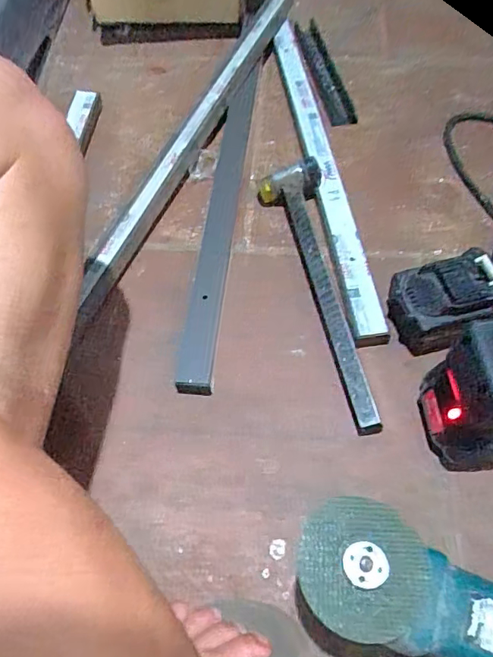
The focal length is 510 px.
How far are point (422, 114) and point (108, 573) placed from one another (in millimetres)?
744

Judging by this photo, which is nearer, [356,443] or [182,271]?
[356,443]

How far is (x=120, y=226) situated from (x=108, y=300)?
96mm

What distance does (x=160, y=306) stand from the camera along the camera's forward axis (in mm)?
588

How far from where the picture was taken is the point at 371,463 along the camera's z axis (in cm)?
48.0

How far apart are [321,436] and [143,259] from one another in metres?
0.300

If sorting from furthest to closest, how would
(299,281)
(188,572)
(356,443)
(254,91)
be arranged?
(254,91), (299,281), (356,443), (188,572)

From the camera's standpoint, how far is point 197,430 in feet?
1.676

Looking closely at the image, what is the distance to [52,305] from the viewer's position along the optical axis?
37.0 centimetres

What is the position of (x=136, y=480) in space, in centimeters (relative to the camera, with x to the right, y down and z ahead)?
(-10.3, 14.1, 47.7)

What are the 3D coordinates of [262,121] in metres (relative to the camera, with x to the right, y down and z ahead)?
(0.023, -0.300, 0.743)

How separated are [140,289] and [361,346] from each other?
260mm

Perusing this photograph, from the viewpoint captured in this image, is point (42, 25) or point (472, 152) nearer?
point (472, 152)

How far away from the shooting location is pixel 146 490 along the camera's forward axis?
47.3cm

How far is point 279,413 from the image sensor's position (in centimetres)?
51.5

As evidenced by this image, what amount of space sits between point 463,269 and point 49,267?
0.391 meters

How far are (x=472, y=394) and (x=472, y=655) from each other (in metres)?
0.191

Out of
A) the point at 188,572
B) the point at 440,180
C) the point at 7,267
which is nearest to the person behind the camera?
the point at 7,267

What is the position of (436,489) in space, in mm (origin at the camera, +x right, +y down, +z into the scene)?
(172, 146, 463)

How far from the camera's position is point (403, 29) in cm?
93.6

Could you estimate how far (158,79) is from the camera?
825 mm

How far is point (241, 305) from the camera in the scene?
59.9 centimetres

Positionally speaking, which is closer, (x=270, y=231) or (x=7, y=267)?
(x=7, y=267)
